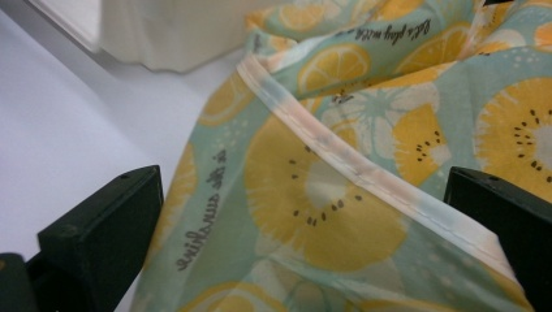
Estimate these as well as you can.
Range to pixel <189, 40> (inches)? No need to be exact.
8 in
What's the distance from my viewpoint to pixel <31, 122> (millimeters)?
159 mm
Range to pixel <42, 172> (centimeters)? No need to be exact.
15 cm
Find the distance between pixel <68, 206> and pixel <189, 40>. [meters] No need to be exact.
0.13 m
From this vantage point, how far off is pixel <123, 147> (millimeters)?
164 mm
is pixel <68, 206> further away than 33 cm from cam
no
